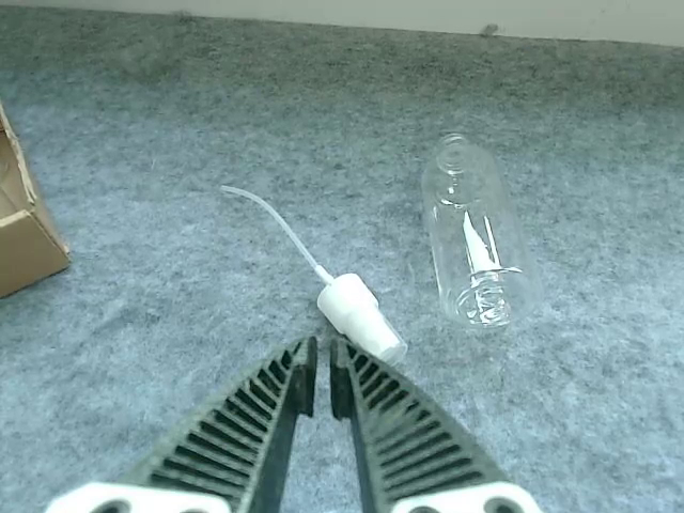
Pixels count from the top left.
Of point x=137, y=342 and point x=58, y=167, the one in front from the camera's view is point x=137, y=342.
Between point x=379, y=207 and point x=414, y=455, the greater distance from the camera belongs to point x=379, y=207.
The z-distance from the camera to point x=347, y=430 is 7.5 inches.
